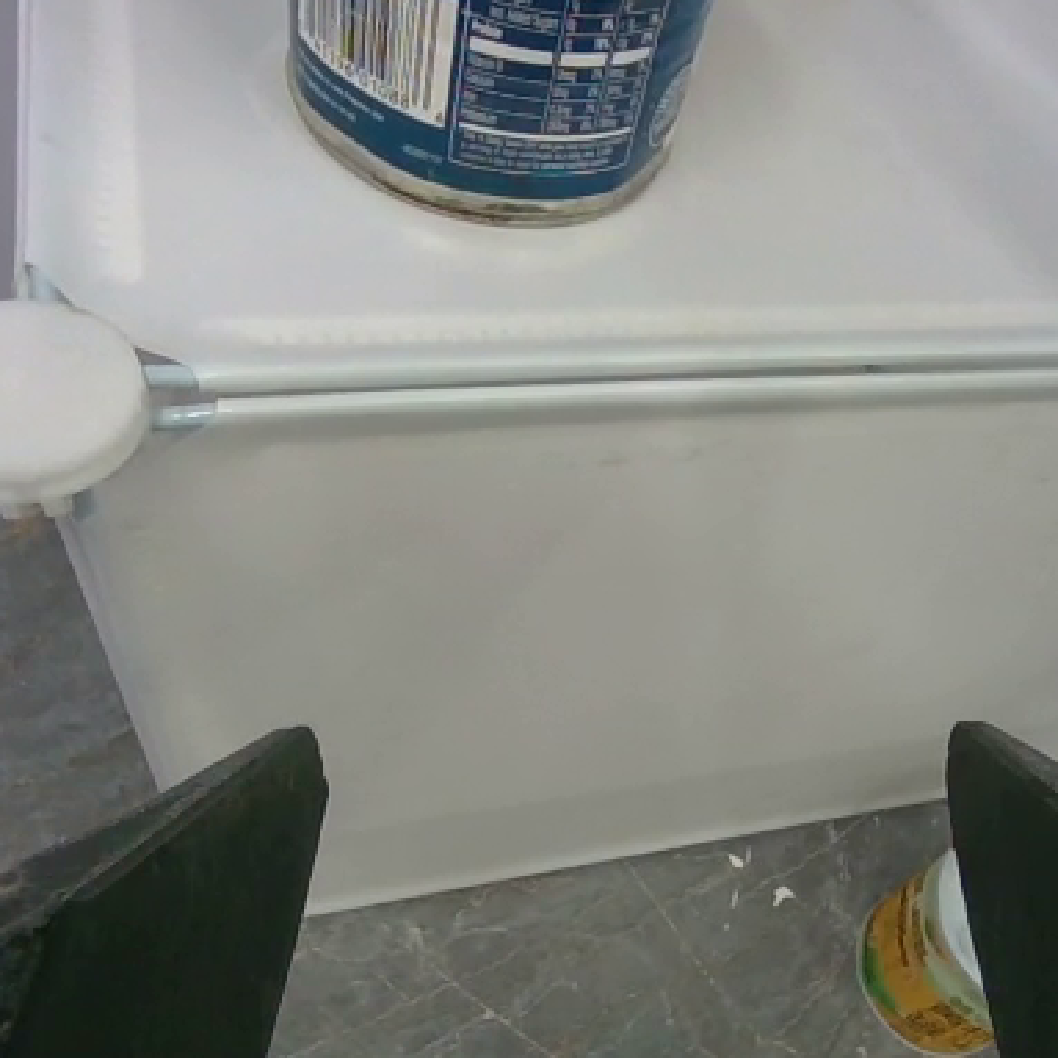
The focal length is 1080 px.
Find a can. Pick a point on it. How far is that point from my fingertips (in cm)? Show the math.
Where the fingertips would meet: at (629, 748), depth: about 14.9 cm
Can: at (498, 84), depth: about 19.3 cm
Forward = object depth - fingertip depth = 19.3 - 14.9 = 4.4 cm
Right of the fingertips: about -2.4 cm
Down from the fingertips: about -11.4 cm
Straight-line distance = sqrt(forward^2 + right^2 + down^2) = sqrt(4.4^2 + (-2.4)^2 + (-11.4)^2) = 12.5 cm
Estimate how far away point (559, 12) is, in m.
0.184
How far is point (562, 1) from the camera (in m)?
0.182
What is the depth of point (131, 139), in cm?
20.1
